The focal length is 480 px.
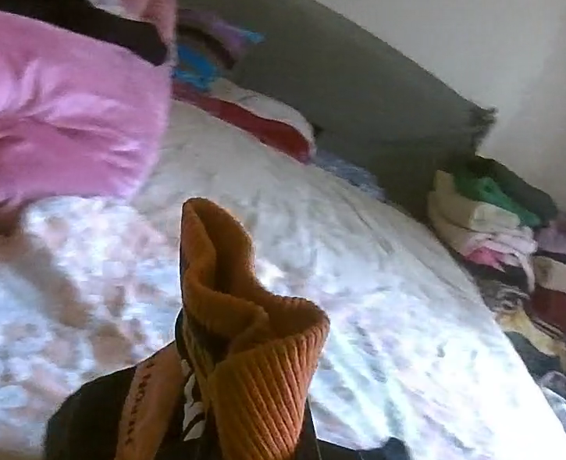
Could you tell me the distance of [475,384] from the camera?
29.67 inches

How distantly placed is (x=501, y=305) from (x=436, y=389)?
1.199 metres

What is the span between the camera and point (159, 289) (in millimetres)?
496

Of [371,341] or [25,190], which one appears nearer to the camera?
[25,190]

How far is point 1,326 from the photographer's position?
1.023ft

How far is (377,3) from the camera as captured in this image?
1870 millimetres

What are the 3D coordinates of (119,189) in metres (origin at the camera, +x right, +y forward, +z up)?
(-0.201, 0.575, 0.054)

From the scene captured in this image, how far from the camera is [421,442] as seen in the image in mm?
492

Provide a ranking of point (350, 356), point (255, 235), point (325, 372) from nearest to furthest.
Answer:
point (325, 372), point (350, 356), point (255, 235)

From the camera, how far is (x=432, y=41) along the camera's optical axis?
1.934 metres

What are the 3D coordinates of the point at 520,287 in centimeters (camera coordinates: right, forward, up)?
(89.8, 165.3, -19.0)

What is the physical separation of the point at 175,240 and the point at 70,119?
19.8 cm

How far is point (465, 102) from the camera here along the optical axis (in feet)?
6.453

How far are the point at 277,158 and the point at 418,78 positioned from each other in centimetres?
80.7

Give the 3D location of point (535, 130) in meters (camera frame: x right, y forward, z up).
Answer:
(1.235, 2.109, 0.520)

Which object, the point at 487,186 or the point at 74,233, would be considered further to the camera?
the point at 487,186

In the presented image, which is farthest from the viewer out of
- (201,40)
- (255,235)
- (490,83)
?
(490,83)

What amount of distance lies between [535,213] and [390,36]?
94.2 cm

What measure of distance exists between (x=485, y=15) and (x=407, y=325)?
1708 mm

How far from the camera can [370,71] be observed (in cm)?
190.4

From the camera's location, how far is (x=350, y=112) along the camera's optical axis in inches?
77.48

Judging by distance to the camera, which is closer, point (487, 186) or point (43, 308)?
point (43, 308)

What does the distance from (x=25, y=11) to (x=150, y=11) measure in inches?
41.98
